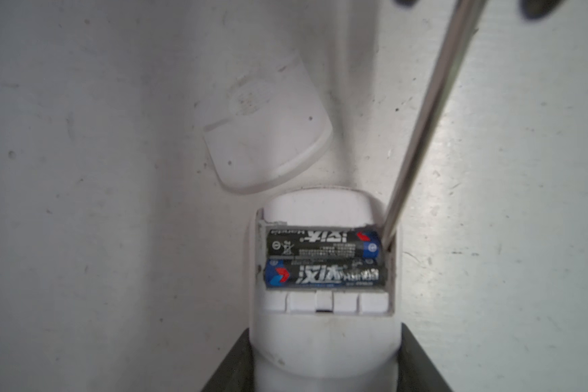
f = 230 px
[INFO] distance, fingertips to the dark battery at (293, 243) (centimetres): 4.3
